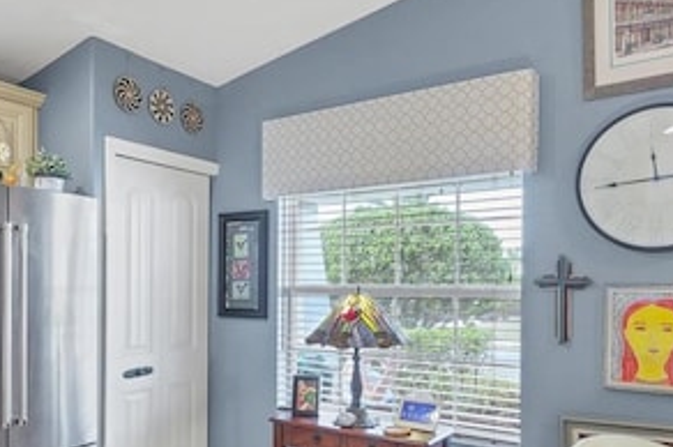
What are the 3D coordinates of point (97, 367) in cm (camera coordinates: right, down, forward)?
(-118, 71, 289)

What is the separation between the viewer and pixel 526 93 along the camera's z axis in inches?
109

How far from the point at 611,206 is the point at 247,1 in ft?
6.06

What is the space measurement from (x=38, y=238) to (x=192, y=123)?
1.29m

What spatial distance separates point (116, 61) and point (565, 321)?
98.2 inches

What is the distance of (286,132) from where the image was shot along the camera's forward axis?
3440mm

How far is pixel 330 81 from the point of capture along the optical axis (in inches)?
134

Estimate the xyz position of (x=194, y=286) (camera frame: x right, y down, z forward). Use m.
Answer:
(-0.86, 0.39, 3.63)

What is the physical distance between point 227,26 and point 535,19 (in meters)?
1.45

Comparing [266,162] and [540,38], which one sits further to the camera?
[266,162]

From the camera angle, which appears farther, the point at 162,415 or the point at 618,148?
the point at 162,415

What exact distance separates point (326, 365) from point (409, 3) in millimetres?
1881

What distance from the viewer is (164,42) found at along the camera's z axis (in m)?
3.26

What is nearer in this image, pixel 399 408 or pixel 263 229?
pixel 399 408

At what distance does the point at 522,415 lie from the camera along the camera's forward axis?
8.95ft

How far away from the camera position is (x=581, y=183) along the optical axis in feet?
8.80

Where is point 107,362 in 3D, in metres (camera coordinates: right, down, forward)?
(-1.18, 0.72, 3.04)

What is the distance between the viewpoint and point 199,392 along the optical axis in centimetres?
360

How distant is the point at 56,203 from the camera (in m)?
2.72

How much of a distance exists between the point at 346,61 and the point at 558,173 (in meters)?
1.25

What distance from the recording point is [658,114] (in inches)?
101
